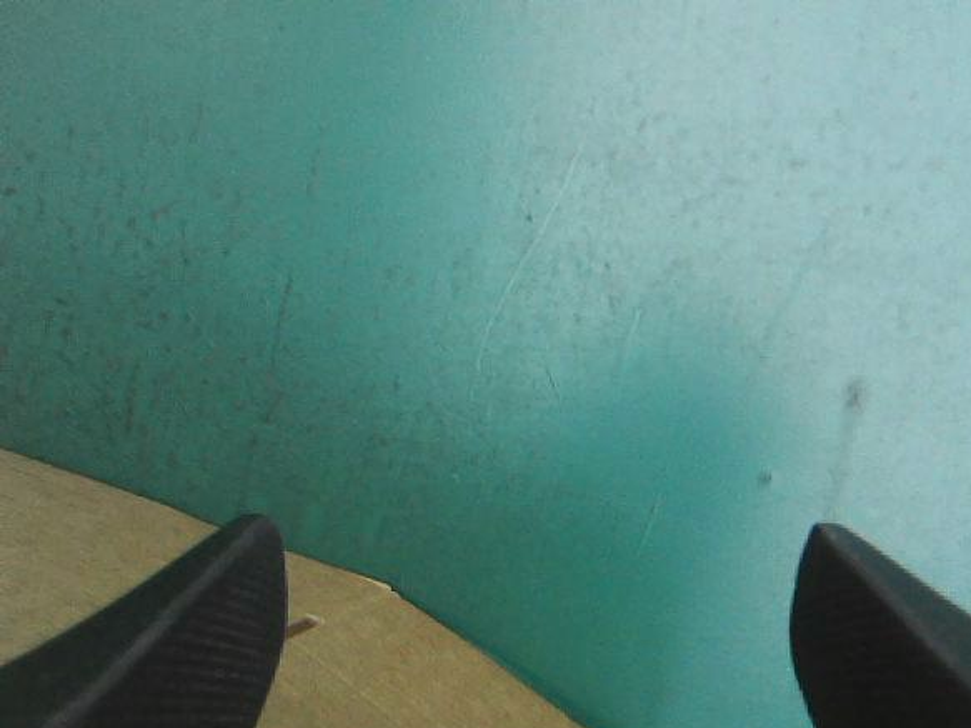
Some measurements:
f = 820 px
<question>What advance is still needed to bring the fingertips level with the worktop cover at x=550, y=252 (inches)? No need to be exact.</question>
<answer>7 inches</answer>
